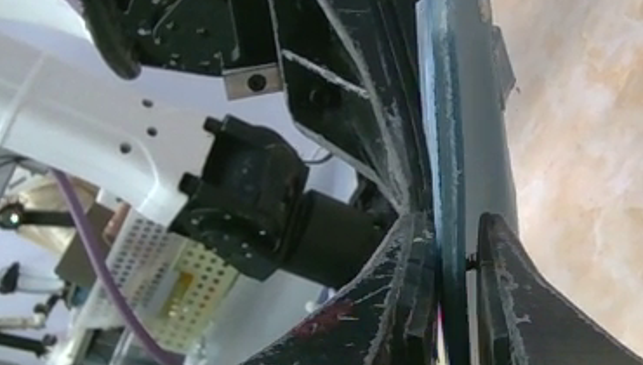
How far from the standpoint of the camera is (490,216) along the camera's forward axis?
13.3 centimetres

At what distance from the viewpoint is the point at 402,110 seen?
0.184 m

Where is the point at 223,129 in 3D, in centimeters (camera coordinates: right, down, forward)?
(-6.3, -3.6, 52.8)

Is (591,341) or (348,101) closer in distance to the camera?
(591,341)

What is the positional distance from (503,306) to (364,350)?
0.022 meters

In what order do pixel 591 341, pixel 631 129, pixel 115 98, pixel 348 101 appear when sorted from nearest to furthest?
pixel 591 341, pixel 348 101, pixel 631 129, pixel 115 98

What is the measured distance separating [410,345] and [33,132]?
1.415 feet

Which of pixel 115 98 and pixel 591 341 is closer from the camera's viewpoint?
pixel 591 341

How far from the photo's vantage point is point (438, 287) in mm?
125

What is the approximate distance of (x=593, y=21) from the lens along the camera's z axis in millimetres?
405

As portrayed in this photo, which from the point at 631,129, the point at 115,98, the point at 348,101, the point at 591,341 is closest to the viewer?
the point at 591,341

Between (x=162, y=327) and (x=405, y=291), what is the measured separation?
96.1cm

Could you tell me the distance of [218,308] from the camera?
1.018 metres

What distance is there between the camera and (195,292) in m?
1.014

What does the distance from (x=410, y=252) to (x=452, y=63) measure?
0.041 m

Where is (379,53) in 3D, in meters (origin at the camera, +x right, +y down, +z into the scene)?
(0.015, -0.033, 0.189)

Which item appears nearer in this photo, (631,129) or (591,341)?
(591,341)

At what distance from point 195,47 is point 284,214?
0.635 ft

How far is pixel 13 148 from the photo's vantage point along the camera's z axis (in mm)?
493

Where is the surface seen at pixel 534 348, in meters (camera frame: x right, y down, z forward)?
(0.023, 0.018, 0.081)

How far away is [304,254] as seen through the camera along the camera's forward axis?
54.2cm

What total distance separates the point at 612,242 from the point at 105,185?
32.5cm

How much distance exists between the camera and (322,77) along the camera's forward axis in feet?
0.761
